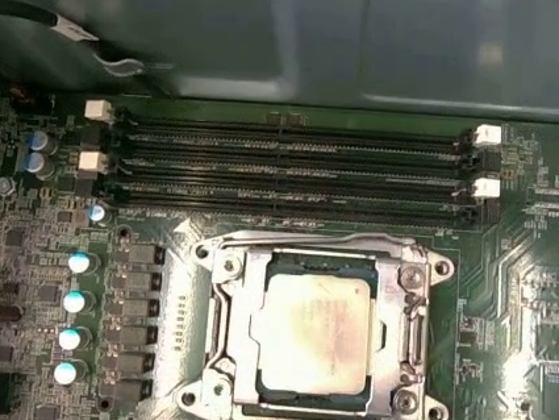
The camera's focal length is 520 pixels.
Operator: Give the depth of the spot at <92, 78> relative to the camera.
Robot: I'd estimate 22 cm.
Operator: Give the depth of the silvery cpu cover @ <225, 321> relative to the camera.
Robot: I'd estimate 20 cm.
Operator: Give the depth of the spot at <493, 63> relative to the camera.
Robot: I'd estimate 17 cm.
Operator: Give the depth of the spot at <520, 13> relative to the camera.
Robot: I'd estimate 14 cm.
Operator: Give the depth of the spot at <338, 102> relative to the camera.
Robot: I'd estimate 21 cm.
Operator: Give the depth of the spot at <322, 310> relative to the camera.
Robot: I'd estimate 19 cm.
